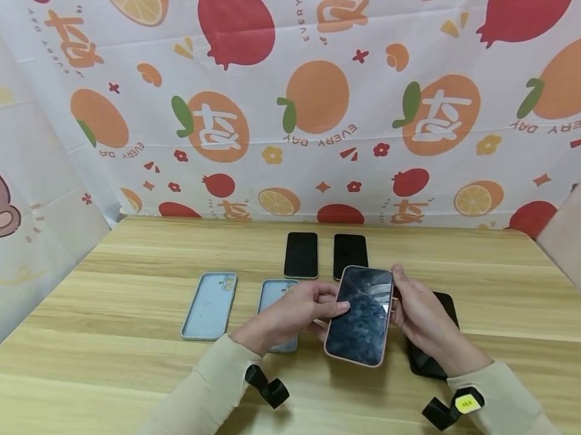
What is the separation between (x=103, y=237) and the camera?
0.669 meters

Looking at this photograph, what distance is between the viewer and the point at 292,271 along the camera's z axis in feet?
2.791

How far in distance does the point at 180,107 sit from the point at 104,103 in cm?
15.1

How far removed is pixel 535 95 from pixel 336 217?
43.3 cm

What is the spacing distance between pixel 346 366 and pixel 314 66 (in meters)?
0.520

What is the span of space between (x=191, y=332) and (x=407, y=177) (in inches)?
21.08

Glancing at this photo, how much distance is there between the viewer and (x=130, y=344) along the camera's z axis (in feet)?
1.462

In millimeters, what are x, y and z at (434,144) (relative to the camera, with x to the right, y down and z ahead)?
(275, -156, 559)

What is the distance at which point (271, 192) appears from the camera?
656mm

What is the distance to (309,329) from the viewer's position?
1.365ft

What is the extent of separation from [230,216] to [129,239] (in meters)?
0.246

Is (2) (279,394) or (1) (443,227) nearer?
(2) (279,394)

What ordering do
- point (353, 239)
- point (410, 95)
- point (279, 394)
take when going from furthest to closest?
point (353, 239) → point (410, 95) → point (279, 394)

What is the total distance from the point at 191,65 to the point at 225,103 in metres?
0.083

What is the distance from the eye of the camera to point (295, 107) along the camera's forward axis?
1.664 feet

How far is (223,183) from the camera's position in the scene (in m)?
0.645

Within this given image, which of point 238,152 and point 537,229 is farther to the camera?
point 537,229

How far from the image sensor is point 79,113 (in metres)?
0.546

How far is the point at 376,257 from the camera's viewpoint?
0.614m

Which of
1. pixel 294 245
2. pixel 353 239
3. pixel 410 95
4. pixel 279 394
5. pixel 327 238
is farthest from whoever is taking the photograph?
pixel 294 245

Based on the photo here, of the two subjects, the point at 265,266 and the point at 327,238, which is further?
the point at 327,238

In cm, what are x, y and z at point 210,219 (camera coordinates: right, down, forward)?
(-20.8, 0.7, 73.6)

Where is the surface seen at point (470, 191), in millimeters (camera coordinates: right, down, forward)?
(393, -64, 640)
